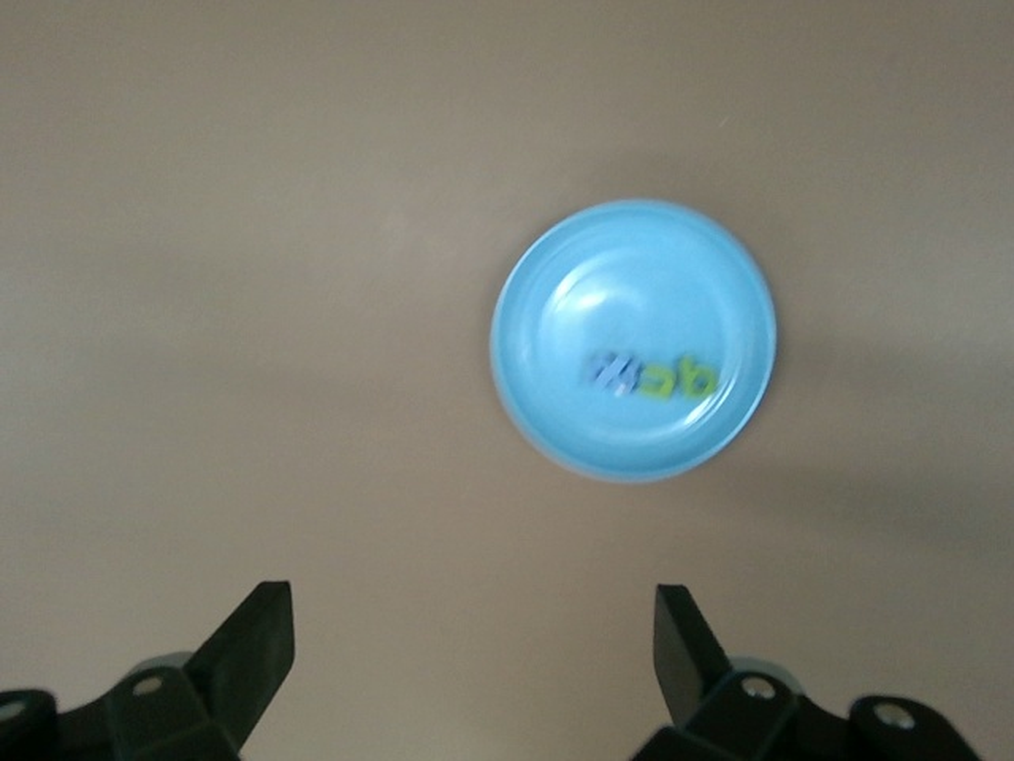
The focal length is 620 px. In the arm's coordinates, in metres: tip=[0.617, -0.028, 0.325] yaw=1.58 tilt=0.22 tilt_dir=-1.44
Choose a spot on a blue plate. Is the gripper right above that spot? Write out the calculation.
Blue plate: pixel (555, 270)
Spot straight below the gripper: (590, 421)
Error right in the image: about -0.025 m
Error up in the image: about 0.114 m
Image right, in the arm's axes = (cos(yaw), sin(yaw)) = (cos(1.58), sin(1.58)) = (-0.009, 1.000)
Image up, in the arm's axes = (-sin(yaw), cos(yaw)) = (-1.000, -0.009)
Move = error right * image right + error up * image up = -0.025 * (-0.009, 1.000) + 0.114 * (-1.000, -0.009) = (-0.114, -0.026) m
New position = tip + move = (0.617, -0.028) + (-0.114, -0.026) = (0.503, -0.054) m
Length of the move = sqrt((-0.114)^2 + (-0.026)^2) = 0.117 m
Lined up (within 0.02 m)? 0.117 >= 0.02, so no
